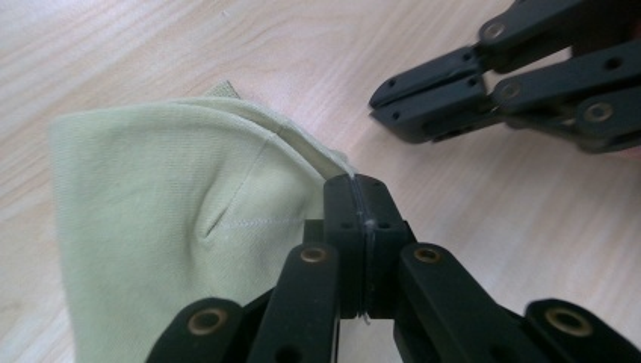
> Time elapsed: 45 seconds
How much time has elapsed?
45 seconds
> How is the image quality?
A little soft and grainy.
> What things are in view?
A pale green fabric item, two black grippers and a light wood-grain surface.
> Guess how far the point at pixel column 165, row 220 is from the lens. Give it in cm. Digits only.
9.9
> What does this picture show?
A black gripper is at the edge of a folded pale green cloth item on a light wood-grain surface, with another black gripper at the upper right.
